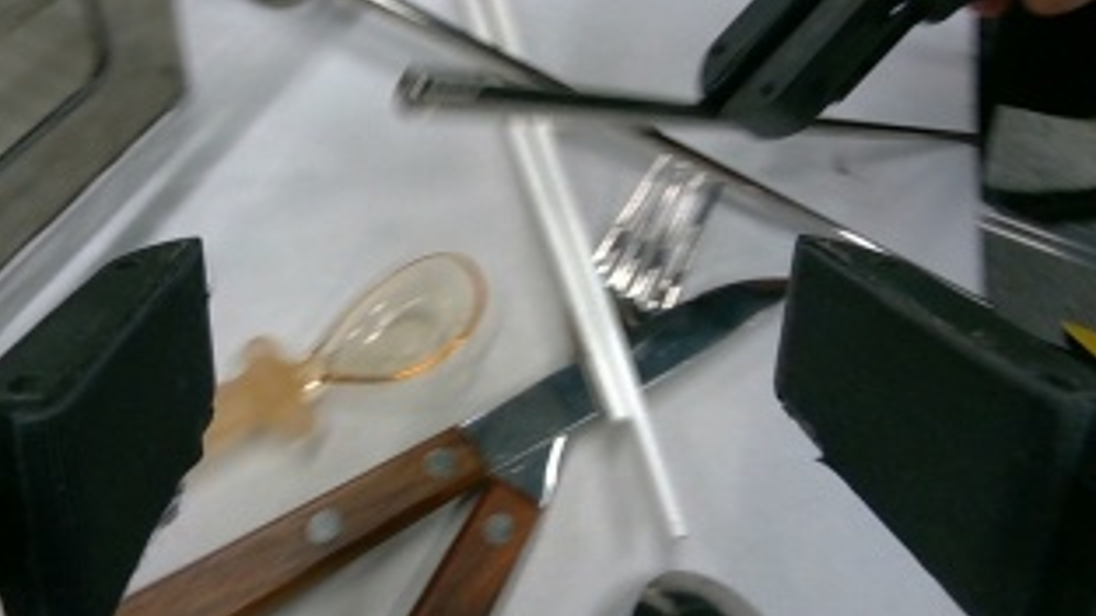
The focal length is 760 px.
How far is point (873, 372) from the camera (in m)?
0.081
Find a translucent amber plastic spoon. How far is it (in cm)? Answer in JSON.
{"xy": [404, 327], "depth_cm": 19.7}
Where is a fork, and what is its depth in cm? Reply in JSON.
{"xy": [646, 250], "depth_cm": 22.0}
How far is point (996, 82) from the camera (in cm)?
28.5
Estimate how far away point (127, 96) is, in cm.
20.7
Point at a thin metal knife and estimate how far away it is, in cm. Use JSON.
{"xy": [229, 586], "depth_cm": 14.7}
